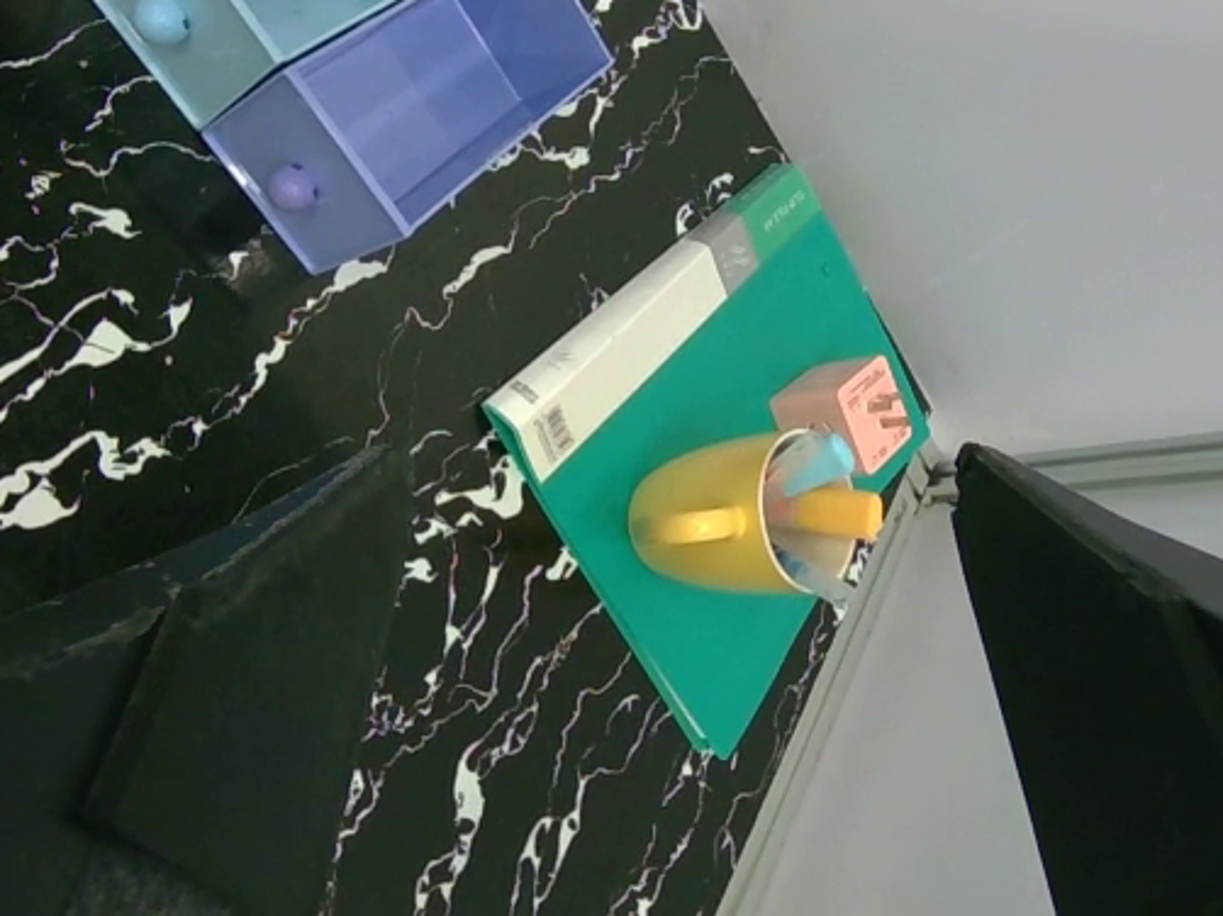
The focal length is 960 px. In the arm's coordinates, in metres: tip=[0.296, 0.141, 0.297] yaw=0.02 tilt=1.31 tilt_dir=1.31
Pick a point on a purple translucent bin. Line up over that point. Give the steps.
Purple translucent bin: pixel (371, 130)
Where the gripper would land: (110, 572)
Offset right in the image ≈ 0.074 m
Offset up in the image ≈ 0.206 m
Image right, in the arm's axes = (cos(yaw), sin(yaw)) = (cos(0.02), sin(0.02)) = (1.000, 0.020)
Image up, in the arm's axes = (-sin(yaw), cos(yaw)) = (-0.020, 1.000)
Move = offset right * image right + offset up * image up = 0.074 * (1.000, 0.020) + 0.206 * (-0.020, 1.000) = (0.070, 0.207) m
New position = tip + move = (0.296, 0.141) + (0.070, 0.207) = (0.366, 0.348) m
Length of the move = sqrt(0.070^2 + 0.207^2) = 0.219 m
Lined up already (within 0.02 m)? 0.219 >= 0.02, so no
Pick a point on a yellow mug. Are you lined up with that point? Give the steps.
Yellow mug: pixel (695, 515)
Where the gripper would land: (110, 572)
Offset right in the image ≈ 0.210 m
Offset up in the image ≈ 0.032 m
Image right, in the arm's axes = (cos(yaw), sin(yaw)) = (cos(0.02), sin(0.02)) = (1.000, 0.020)
Image up, in the arm's axes = (-sin(yaw), cos(yaw)) = (-0.020, 1.000)
Move = offset right * image right + offset up * image up = 0.210 * (1.000, 0.020) + 0.032 * (-0.020, 1.000) = (0.209, 0.036) m
New position = tip + move = (0.296, 0.141) + (0.209, 0.036) = (0.505, 0.177) m
Length of the move = sqrt(0.209^2 + 0.036^2) = 0.212 m
Lined up (within 0.02 m)? 0.212 >= 0.02, so no
